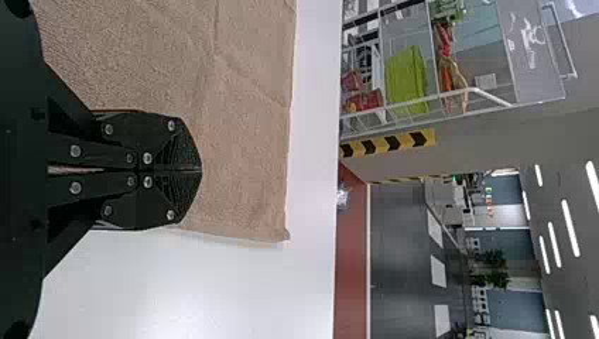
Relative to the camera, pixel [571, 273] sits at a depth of 7.103 m.
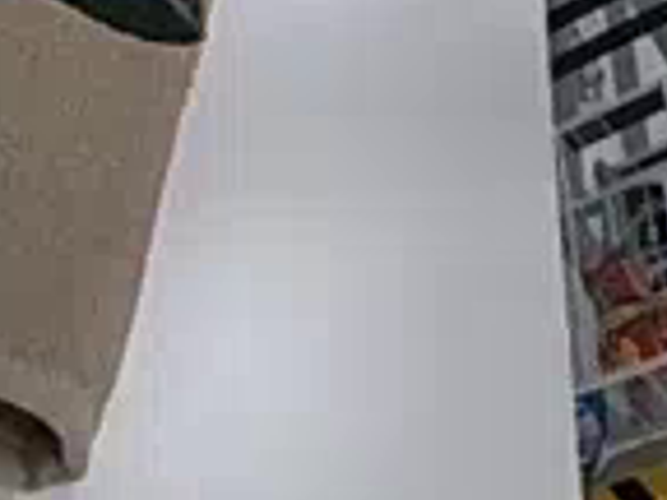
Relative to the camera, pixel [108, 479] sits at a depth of 0.361 m.
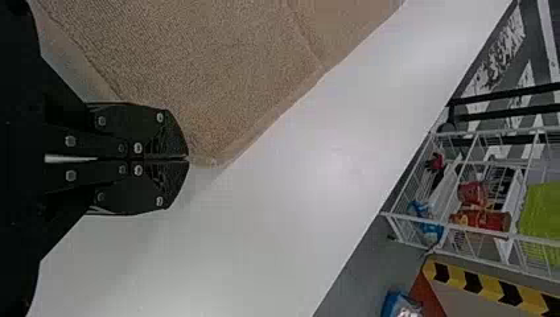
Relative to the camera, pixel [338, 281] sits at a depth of 1.507 m.
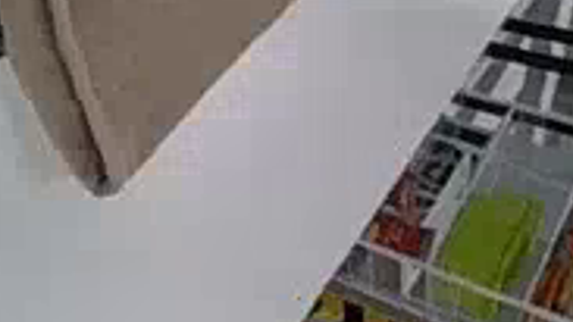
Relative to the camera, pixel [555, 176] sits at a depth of 2.710 m.
